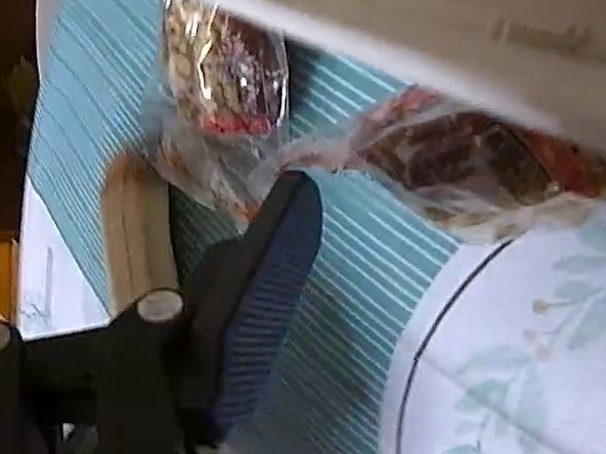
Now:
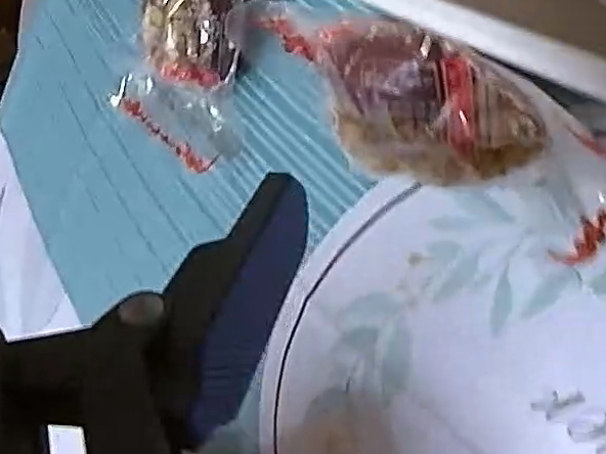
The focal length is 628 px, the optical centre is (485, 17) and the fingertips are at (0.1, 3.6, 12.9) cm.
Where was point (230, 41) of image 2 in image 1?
[275, 81]
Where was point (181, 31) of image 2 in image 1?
[216, 79]
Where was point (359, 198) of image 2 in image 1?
[460, 244]
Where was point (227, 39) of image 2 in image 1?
[271, 79]
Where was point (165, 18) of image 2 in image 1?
[194, 66]
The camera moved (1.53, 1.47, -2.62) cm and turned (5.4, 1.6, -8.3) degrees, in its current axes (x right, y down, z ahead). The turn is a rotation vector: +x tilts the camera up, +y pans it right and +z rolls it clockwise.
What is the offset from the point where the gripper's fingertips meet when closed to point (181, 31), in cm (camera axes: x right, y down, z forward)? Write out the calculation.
Match in image 1: (216, 79)
Lens distortion: noticeable, but triangulation still works here
With the camera's turn undone = (216, 79) rotated by (-5.4, -1.6, 8.3) degrees = (181, 98)
Parallax in y = 98 - 31 = 67 px
Pixels from centre = 98 - 17 = 81 px
Depth = (focal length · move down - pixels from centre · move ahead) / parallax = (628 · 1.47 - 81 · (-2.62)) / 67 = (923.16 - (-212.22)) / 67 = 1135.38 / 67 = 16.9 cm
Right of the camera ≈ -8.9 cm
Down from the camera ≈ 0.4 cm
Offset = (right, down, depth) - fingertips = (-8.9, 0.4, 16.9) - (0.1, 3.6, 12.9) = (-9.0, -3.2, 4.0) cm
Between the fingers? no
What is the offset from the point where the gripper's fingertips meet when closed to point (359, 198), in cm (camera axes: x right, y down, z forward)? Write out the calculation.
Match in image 1: (460, 244)
Lens distortion: small
With the camera's turn undone = (460, 244) rotated by (-5.4, -1.6, 8.3) degrees = (403, 306)
Parallax in y = 306 - 198 = 108 px
Pixels from centre = 306 - 17 = 289 px
Depth = (focal length · move down - pixels from centre · move ahead) / parallax = (628 · 1.47 - 289 · (-2.62)) / 108 = (923.16 - (-757.18)) / 108 = 1680.34 / 108 = 15.6 cm
Right of the camera ≈ -3.3 cm
Down from the camera ≈ 4.7 cm
Offset = (right, down, depth) - fingertips = (-3.3, 4.7, 15.6) - (0.1, 3.6, 12.9) = (-3.4, 1.1, 2.7) cm
Between the fingers? no
